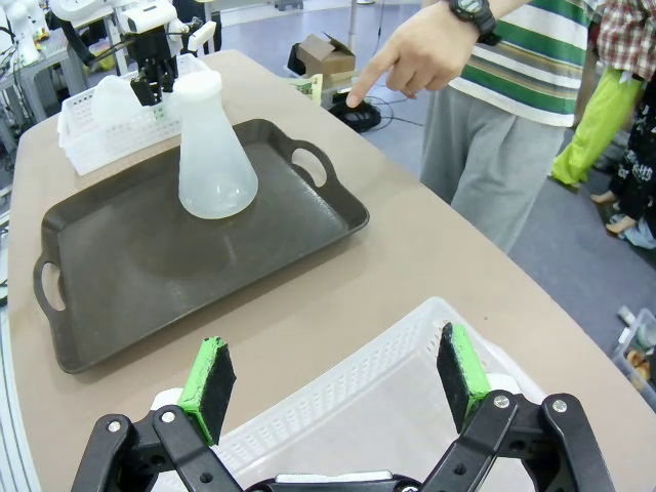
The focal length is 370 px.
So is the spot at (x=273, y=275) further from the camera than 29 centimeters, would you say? yes
